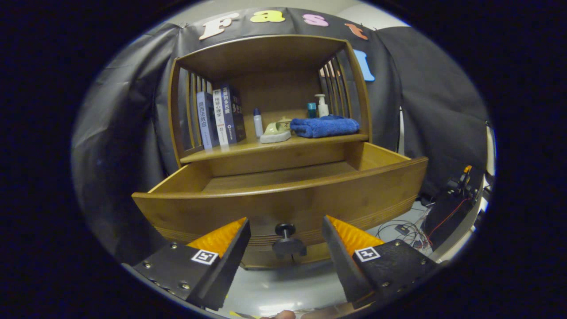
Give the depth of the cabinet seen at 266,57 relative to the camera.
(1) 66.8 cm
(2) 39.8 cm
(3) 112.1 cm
2
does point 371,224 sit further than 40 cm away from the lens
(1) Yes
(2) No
2
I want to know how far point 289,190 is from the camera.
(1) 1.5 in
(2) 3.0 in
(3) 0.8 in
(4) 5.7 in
4
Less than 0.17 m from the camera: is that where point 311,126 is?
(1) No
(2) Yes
1
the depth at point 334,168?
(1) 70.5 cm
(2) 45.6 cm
2
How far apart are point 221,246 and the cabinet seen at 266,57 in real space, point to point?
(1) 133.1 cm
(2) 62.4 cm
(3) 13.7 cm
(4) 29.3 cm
2
